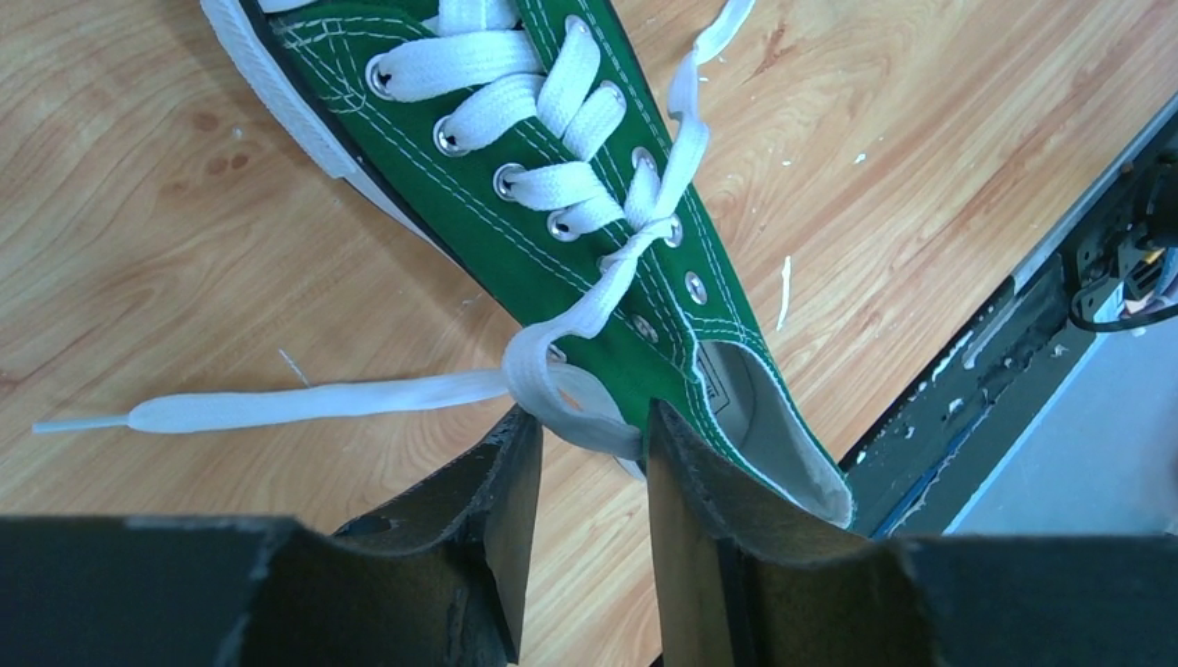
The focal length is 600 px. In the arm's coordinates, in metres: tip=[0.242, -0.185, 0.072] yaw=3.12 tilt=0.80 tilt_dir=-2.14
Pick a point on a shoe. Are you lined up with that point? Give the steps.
Shoe: pixel (468, 104)
Going straight down, the gripper lands at: (594, 410)
Offset right in the picture ≈ -0.026 m
Offset up in the picture ≈ 0.070 m
Picture right, in the arm's axes = (cos(yaw), sin(yaw)) = (cos(3.12), sin(3.12)) = (-1.000, 0.022)
Picture up, in the arm's axes = (-sin(yaw), cos(yaw)) = (-0.022, -1.000)
Move = offset right × picture right + offset up × picture up = -0.026 × (-1.000, 0.022) + 0.070 × (-0.022, -1.000) = (0.024, -0.071) m
New position = tip + move = (0.242, -0.185) + (0.024, -0.071) = (0.266, -0.256) m
Distance to move = √(0.024² + (-0.071)²) = 0.075 m
Lined up (within 0.02 m)? 0.075 ≥ 0.02, so no
